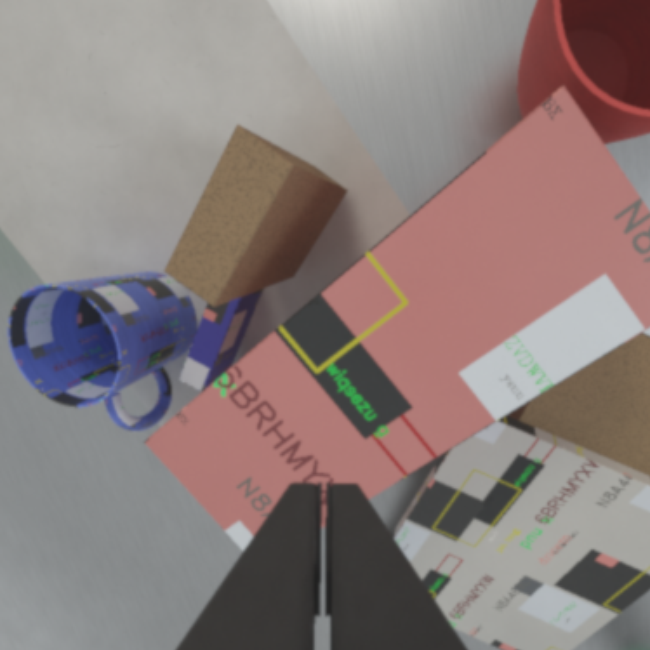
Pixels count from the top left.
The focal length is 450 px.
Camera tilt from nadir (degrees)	17
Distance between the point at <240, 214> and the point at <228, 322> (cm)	11.8
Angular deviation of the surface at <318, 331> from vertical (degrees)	90
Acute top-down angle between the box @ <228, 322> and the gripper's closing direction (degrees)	65
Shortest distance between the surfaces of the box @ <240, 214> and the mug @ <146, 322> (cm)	6.7
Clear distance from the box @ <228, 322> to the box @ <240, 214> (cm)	1.7
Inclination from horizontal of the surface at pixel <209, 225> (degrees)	0
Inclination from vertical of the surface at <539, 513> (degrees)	77
